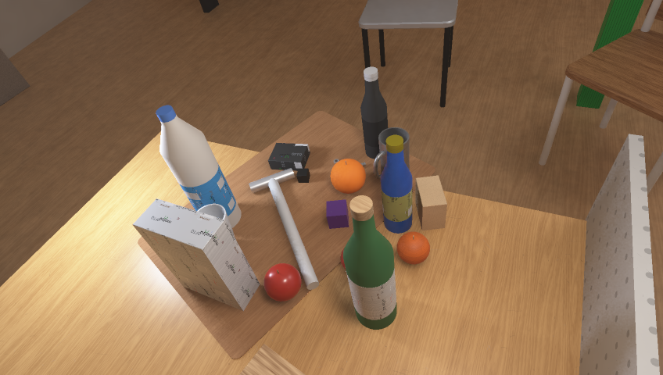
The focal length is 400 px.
Prompt: Range to the box seen at column 431, row 202? I need it in centimeters. Round it.
Response: 79 cm from the camera.

Prompt: I'm checking: point column 302, row 195 further than 200 cm from the camera?
Response: no

Prompt: How far away from the viewer does point column 235, row 219 sit? I need it in centimeters. Round it.
Response: Its depth is about 92 cm.

Prompt: The block seen at column 303, row 175 is how far from the camera? I need it in centimeters. Round it.
Response: Estimated at 97 cm.

Prompt: Depth estimate for point column 386, row 242, please. I need it in centimeters. Round it.
Response: It's roughly 59 cm from the lens.

Prompt: Distance of the bottle seen at column 373, row 112 from the lens? I need it in centimeters. Round it.
Response: It's roughly 90 cm from the lens.

